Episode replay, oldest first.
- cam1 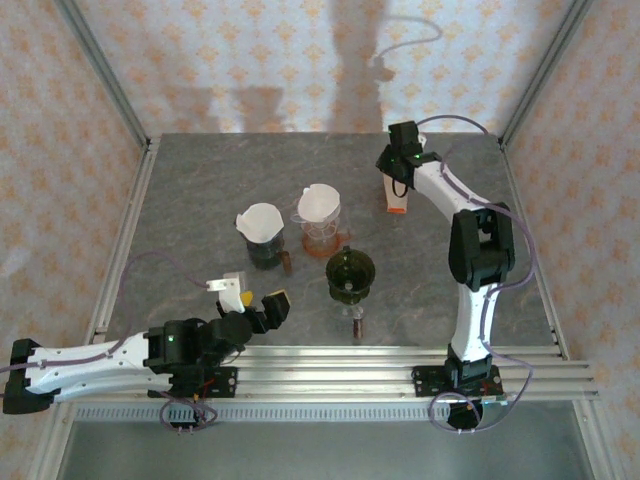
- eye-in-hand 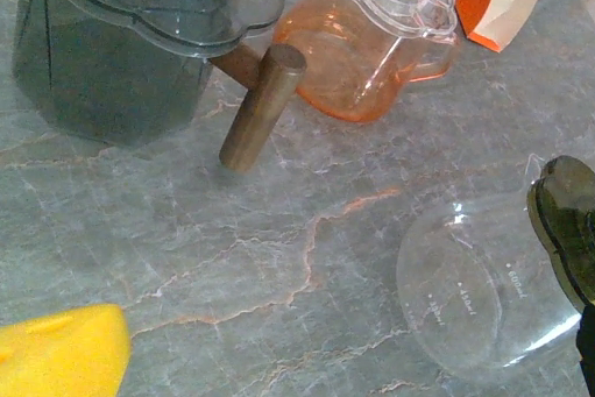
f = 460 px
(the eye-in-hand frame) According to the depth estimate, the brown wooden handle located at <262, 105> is 213 millimeters from the camera.
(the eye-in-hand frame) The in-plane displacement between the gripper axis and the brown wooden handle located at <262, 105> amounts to 42 millimeters to the left and 1 millimeter up.
